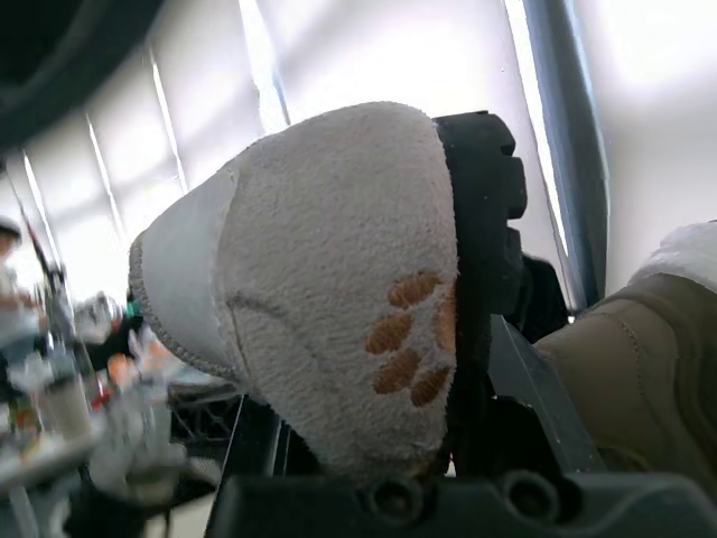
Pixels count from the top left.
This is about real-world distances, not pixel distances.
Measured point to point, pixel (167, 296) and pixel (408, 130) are 5.4cm apart.
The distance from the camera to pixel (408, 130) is 6.0cm.
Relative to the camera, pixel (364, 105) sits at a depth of 6.2cm.
